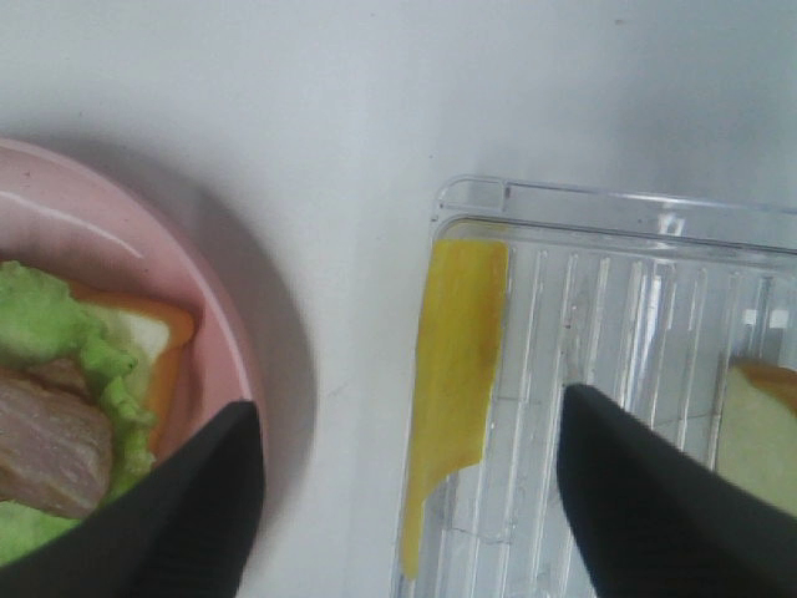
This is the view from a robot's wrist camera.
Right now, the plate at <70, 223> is 7 inches from the gripper tips.
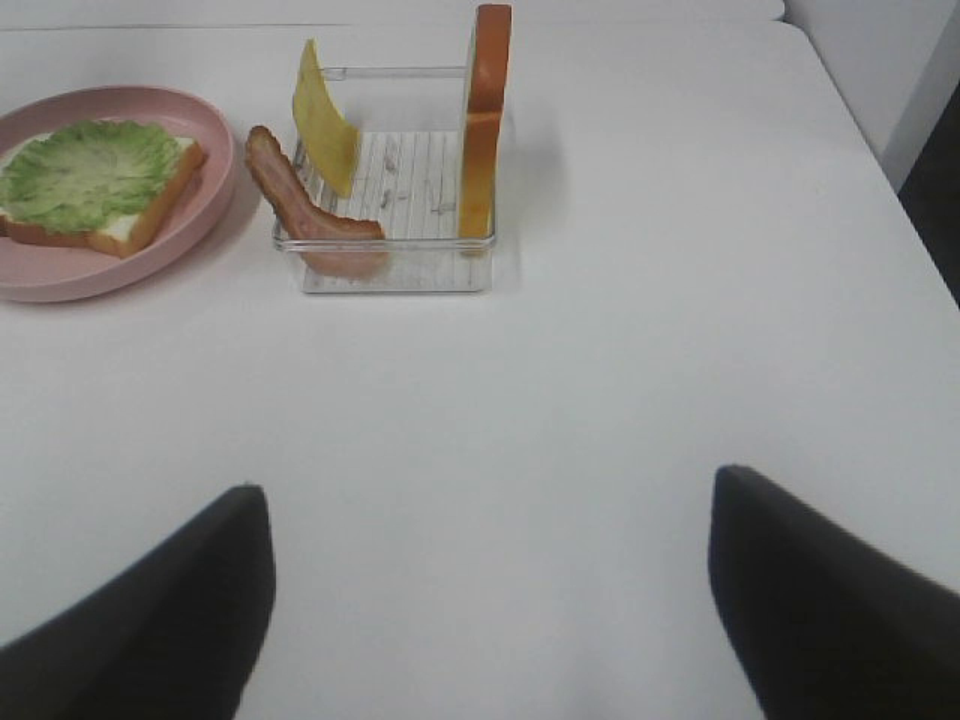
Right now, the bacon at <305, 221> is 14 inches from the gripper tips.
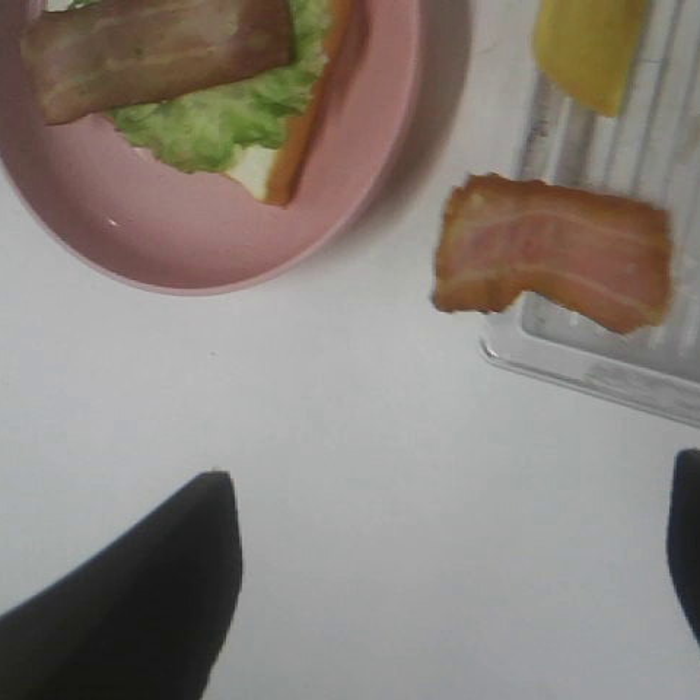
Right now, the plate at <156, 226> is 10 inches from the gripper tips.
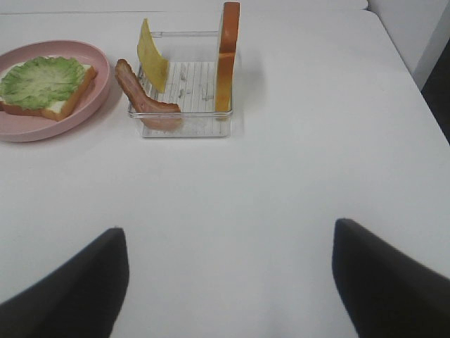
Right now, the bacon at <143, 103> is 14 inches from the gripper tips.
